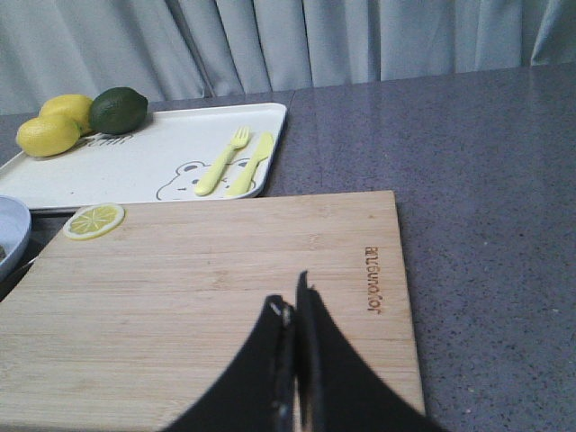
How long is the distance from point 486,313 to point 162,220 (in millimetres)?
298

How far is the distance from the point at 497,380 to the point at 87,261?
0.337 meters

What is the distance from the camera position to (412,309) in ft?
1.061

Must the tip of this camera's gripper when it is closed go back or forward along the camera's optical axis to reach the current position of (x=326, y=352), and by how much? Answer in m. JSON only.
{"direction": "back", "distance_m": 0.033}

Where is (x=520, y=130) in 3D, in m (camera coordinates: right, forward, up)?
(0.276, 0.525, 0.088)

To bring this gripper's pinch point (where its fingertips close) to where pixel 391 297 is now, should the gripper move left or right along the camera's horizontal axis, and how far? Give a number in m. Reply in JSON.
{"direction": "right", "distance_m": 0.072}

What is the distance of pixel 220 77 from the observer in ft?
2.507

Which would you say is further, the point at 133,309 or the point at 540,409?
the point at 133,309

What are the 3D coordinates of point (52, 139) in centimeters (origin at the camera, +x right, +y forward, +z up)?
(-32.2, 62.0, 9.2)

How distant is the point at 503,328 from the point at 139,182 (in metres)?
0.418

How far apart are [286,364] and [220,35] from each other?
2.356ft

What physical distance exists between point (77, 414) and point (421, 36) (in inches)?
26.00

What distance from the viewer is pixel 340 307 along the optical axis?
0.313m

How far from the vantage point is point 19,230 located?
0.461 metres

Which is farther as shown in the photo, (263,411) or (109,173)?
(109,173)

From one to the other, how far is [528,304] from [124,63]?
71.4 cm

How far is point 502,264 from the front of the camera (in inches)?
13.74

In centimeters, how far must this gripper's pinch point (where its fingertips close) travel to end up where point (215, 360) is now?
19.4

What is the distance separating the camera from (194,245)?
15.68 inches

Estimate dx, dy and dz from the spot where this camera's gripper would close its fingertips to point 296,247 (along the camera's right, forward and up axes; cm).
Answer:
(0.7, 25.8, -0.4)

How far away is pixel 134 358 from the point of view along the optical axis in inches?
11.92

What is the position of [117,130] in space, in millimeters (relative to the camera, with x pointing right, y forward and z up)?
(-249, 662, 111)

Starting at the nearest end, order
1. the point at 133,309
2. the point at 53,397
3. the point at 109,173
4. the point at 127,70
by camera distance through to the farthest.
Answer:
the point at 53,397 < the point at 133,309 < the point at 109,173 < the point at 127,70

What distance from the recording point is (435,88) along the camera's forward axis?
67.5cm

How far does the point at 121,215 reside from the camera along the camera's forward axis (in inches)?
17.75

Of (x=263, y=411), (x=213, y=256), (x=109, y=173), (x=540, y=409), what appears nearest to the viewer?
(x=263, y=411)

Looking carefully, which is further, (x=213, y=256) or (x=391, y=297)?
(x=213, y=256)
